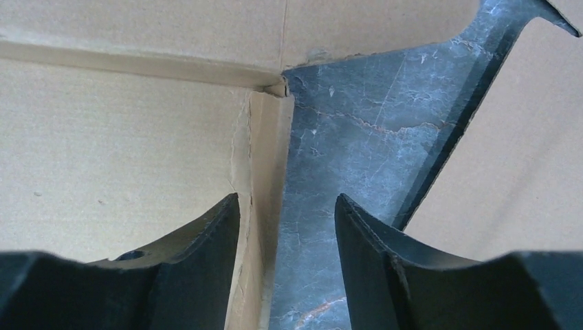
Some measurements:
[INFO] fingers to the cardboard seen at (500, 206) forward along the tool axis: 2.8cm
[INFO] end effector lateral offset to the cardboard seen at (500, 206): Right: 15.1cm
